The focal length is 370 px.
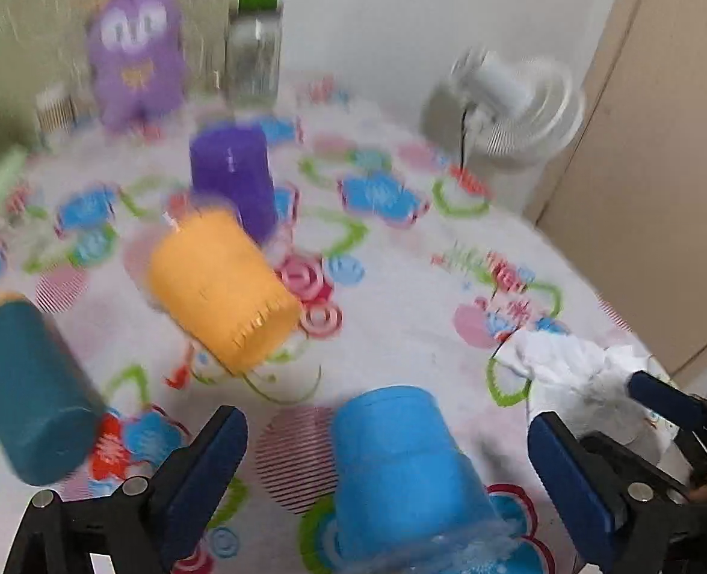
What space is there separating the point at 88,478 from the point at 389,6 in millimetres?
779

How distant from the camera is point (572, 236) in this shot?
3.746 feet

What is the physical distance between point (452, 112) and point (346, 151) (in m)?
0.59

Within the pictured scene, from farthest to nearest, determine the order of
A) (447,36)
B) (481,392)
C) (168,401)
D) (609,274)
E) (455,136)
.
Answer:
1. (609,274)
2. (455,136)
3. (447,36)
4. (481,392)
5. (168,401)

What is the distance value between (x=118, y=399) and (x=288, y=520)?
0.395ft

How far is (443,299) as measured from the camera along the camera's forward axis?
0.845ft

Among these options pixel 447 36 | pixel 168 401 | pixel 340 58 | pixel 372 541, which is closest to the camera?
pixel 372 541

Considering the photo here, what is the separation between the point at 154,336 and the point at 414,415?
17.0 centimetres

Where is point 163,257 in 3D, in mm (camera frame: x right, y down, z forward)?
(-98, -16, 174)

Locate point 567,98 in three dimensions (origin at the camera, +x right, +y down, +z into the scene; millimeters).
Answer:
(396, -370, 555)

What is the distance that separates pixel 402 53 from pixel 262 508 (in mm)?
778

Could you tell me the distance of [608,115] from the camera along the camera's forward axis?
0.86 metres

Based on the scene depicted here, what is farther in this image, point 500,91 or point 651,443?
point 500,91

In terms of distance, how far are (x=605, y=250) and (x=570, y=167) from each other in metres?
0.31

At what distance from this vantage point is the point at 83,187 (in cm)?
30.8

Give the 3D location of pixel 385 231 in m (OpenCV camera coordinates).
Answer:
(0.026, -0.045, 0.299)

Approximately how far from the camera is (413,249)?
0.29 m

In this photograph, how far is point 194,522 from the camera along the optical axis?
0.239ft

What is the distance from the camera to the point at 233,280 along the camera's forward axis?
0.18 metres

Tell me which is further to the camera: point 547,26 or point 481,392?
point 547,26

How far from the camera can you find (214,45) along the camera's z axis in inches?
18.49

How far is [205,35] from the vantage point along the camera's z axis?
1.473 ft

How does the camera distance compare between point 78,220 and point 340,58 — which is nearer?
point 78,220
